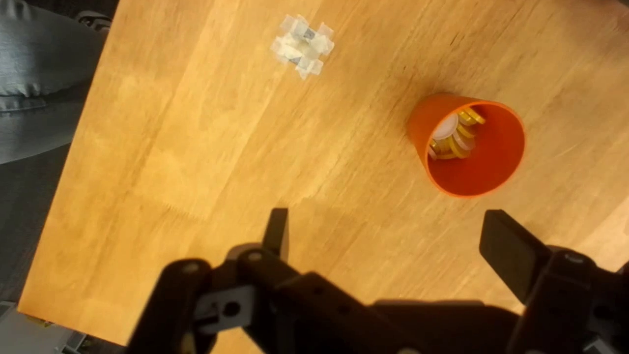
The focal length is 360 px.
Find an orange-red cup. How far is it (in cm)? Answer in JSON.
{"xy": [470, 176], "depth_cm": 30.5}
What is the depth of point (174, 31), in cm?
30.4
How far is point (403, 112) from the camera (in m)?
0.342
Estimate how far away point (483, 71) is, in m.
0.329
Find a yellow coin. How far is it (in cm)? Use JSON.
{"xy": [479, 118], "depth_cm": 29.6}
